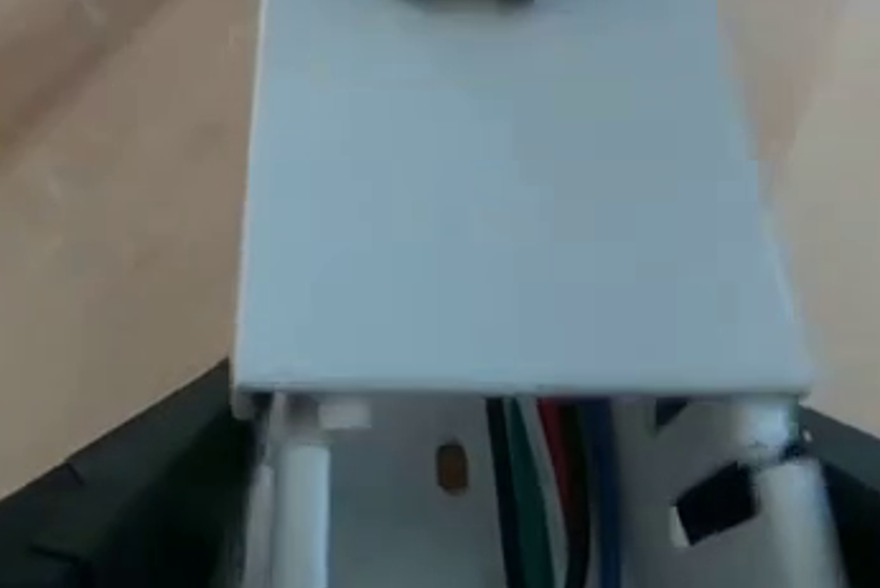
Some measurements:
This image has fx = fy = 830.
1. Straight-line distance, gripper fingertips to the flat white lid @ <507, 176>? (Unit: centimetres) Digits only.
4.0
